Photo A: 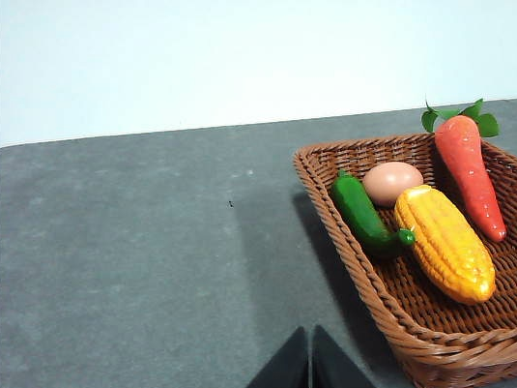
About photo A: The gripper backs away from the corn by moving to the left.
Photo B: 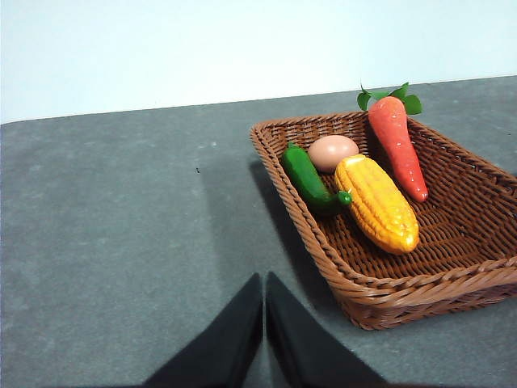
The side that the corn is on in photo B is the right.
